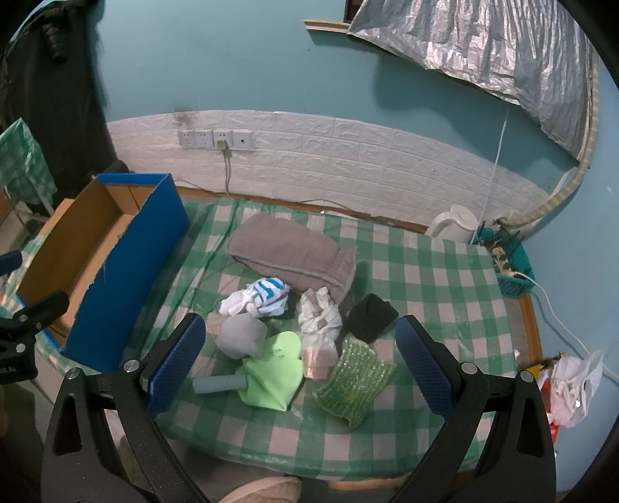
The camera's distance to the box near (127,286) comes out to 10.3 in.
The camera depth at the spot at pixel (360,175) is 32.1 in.
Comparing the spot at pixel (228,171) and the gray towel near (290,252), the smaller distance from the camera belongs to the gray towel near (290,252).
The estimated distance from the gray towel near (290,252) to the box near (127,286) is 9.3 in.
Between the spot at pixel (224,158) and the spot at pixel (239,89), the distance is 11.7 in.
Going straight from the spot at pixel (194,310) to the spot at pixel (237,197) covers 31.0 in.
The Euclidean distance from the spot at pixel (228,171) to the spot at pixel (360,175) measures 20.7 in.
